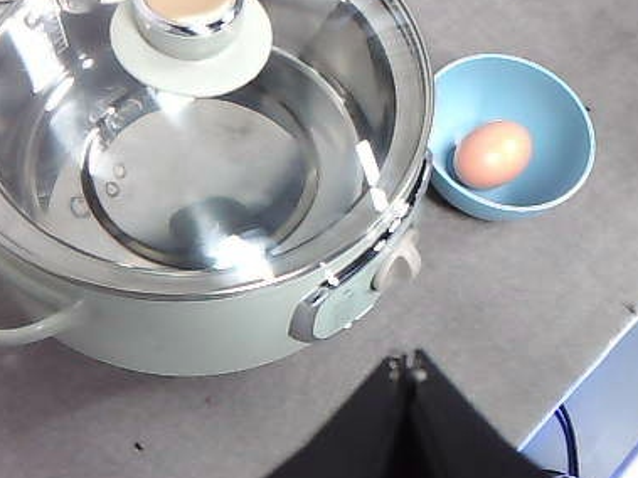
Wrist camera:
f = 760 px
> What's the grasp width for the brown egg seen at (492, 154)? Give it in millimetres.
around 52 millimetres
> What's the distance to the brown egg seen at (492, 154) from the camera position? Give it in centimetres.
around 50.5 centimetres
